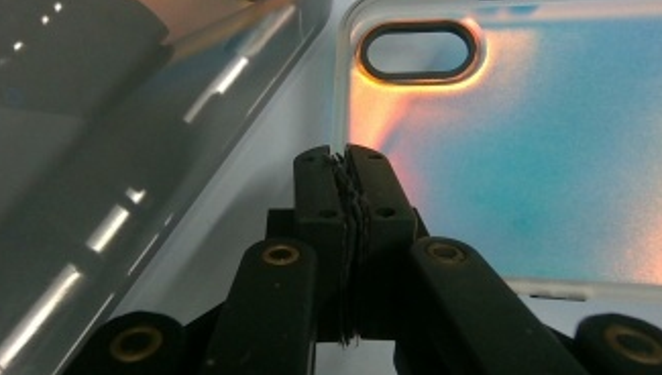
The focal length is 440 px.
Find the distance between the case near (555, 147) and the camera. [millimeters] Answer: Its depth is about 102 mm.
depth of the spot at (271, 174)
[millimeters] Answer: Its depth is about 123 mm.
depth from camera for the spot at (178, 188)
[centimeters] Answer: 12.0 cm, roughly.
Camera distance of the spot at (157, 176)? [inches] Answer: Depth: 4.7 in.
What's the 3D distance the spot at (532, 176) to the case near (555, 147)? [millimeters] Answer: Just about 8 mm.
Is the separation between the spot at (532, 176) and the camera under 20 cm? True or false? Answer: true
